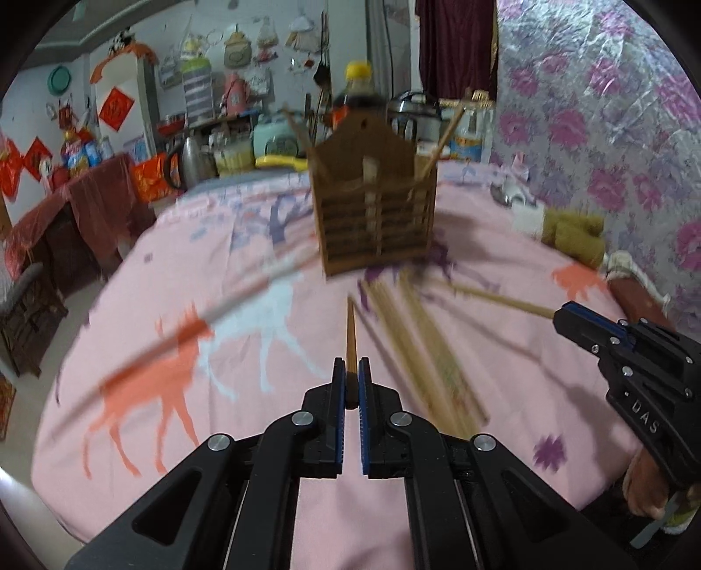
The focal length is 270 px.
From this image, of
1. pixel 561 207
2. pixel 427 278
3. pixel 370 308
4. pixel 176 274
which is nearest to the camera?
pixel 370 308

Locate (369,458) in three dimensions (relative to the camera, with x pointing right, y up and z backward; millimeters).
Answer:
(5, -46, -67)

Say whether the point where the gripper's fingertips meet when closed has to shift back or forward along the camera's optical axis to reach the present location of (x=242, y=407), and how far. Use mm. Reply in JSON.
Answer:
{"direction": "forward", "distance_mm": 77}

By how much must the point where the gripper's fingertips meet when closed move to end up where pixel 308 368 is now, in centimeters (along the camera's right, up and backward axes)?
(-4.0, -2.9, -11.0)

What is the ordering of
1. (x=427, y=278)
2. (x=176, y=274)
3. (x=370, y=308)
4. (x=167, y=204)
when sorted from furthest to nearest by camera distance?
(x=167, y=204) → (x=176, y=274) → (x=427, y=278) → (x=370, y=308)

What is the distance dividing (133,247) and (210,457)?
2.225m

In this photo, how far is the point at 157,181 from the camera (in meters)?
1.455

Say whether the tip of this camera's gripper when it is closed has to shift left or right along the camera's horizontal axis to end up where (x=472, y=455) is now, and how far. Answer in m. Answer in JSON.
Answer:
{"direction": "right", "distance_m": 0.035}

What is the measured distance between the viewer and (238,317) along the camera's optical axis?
0.289 m

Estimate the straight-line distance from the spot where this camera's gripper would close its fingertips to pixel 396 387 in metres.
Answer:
0.108

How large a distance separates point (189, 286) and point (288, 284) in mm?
153

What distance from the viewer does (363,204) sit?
11.43 inches

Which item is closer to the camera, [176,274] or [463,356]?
[463,356]

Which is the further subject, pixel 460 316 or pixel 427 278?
pixel 427 278

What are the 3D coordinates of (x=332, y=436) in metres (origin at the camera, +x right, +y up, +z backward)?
(-0.006, -0.042, -0.075)

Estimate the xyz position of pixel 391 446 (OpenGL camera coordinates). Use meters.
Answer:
(0.012, -0.045, -0.072)

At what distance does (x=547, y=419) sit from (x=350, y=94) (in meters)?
0.424

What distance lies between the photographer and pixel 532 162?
566 millimetres

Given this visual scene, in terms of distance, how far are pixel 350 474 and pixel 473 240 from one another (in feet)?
1.213

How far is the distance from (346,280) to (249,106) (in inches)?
86.81

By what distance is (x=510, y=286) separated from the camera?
310 mm

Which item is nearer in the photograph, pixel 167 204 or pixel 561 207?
pixel 561 207

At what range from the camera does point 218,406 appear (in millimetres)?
207

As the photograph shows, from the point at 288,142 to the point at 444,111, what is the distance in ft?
2.161

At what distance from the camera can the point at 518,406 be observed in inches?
7.57

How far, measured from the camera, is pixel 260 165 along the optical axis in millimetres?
776

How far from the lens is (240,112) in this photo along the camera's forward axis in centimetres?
157.6
